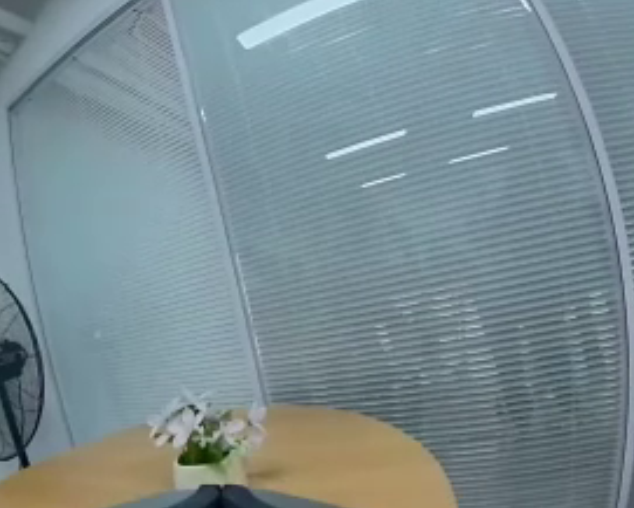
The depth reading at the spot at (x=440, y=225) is 0.986 m.
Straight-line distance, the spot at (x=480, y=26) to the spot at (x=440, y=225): 0.599 m.
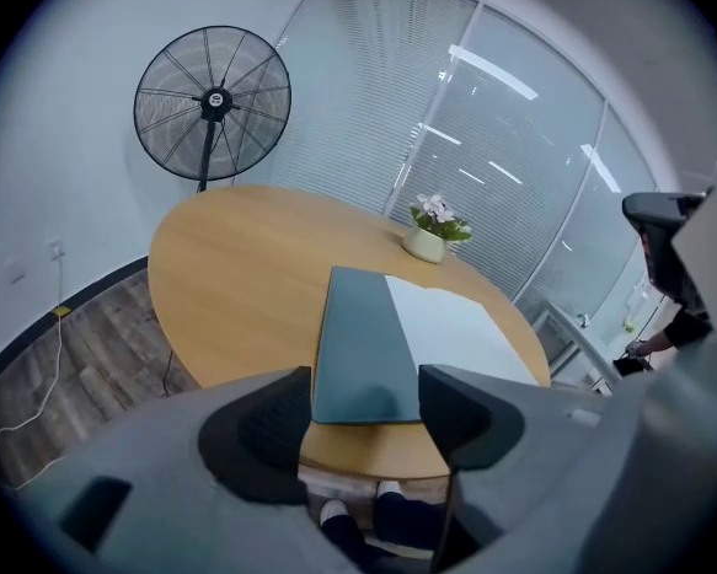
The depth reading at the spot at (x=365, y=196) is 0.985 m.
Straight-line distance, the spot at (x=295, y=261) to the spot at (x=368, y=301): 0.114 m.
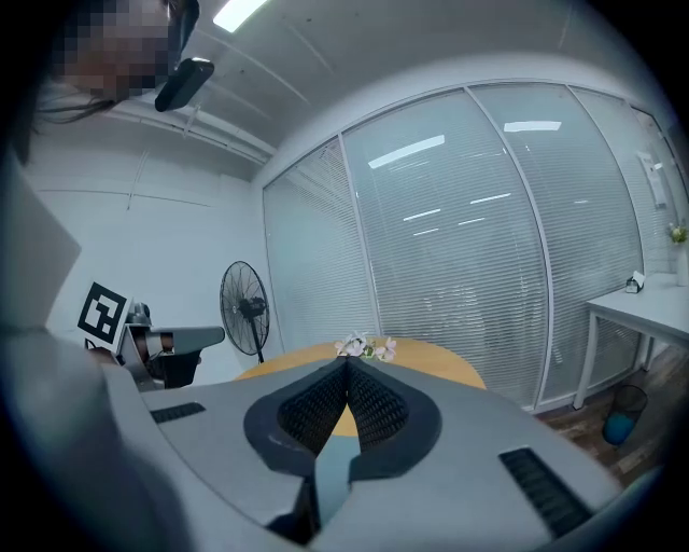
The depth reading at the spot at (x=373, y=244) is 1.078 m.
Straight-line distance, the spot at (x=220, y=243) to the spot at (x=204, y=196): 0.557 m.
